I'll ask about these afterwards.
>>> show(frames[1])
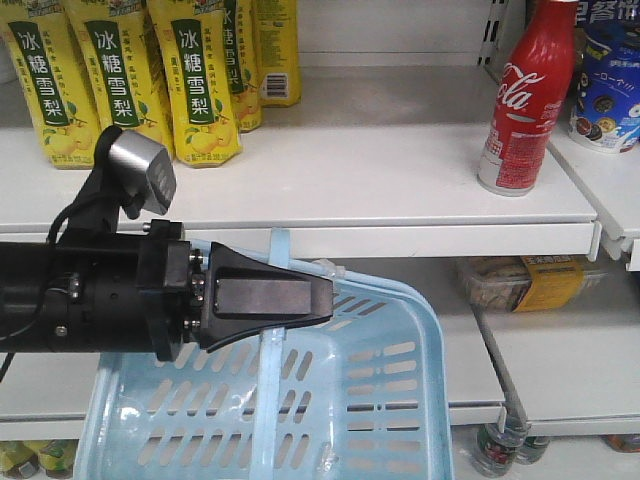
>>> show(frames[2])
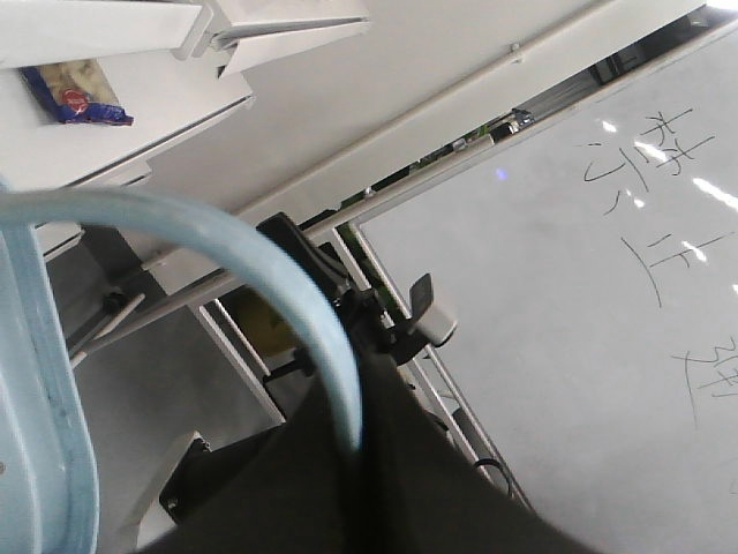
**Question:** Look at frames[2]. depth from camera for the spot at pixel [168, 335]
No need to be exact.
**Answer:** 1.8m

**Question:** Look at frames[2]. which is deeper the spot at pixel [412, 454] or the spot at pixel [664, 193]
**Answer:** the spot at pixel [664, 193]

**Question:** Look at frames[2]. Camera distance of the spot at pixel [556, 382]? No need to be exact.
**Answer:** 1.2m

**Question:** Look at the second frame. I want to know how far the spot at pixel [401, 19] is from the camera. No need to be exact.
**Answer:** 1.3m

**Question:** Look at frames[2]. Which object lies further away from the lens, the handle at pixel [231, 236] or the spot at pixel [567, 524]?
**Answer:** the spot at pixel [567, 524]

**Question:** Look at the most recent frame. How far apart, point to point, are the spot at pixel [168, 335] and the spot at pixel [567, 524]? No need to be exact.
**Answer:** 1.2m

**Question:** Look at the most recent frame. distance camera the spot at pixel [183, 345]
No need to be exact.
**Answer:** 1.8m

